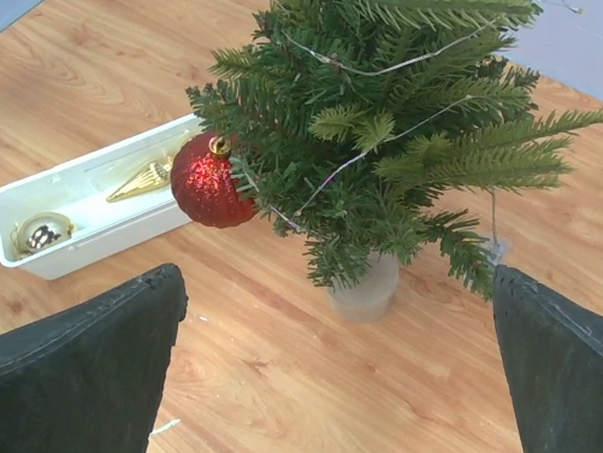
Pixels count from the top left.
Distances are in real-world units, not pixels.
measured distance the point at 490,278 to the point at 341,404: 24.0 cm.
extra camera distance the point at 364,335 compared to the point at 102,312: 40.6 cm.
the point at 490,278 depth from viewpoint: 30.5 cm.
the point at 341,404 depth value: 48.8 cm.
the point at 16,104 depth (from camera): 70.6 cm.
